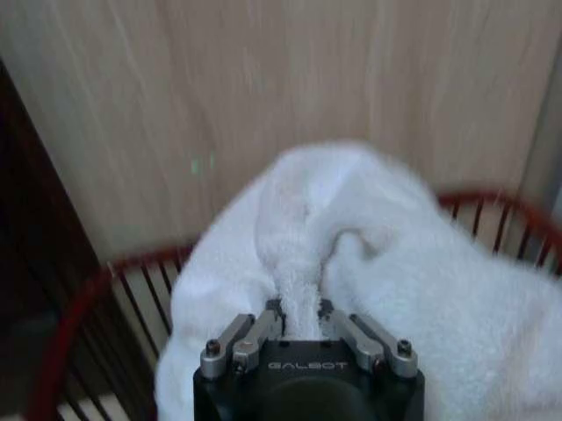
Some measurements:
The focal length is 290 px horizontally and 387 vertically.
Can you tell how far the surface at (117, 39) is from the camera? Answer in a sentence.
The camera is 249 mm from the surface at (117, 39).
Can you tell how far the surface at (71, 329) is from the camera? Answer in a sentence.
The camera is 226 mm from the surface at (71, 329).
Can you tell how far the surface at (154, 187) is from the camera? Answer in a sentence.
The camera is 308 mm from the surface at (154, 187).
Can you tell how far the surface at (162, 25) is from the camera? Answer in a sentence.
The camera is 246 mm from the surface at (162, 25).
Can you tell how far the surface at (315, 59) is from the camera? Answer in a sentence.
The camera is 264 mm from the surface at (315, 59).
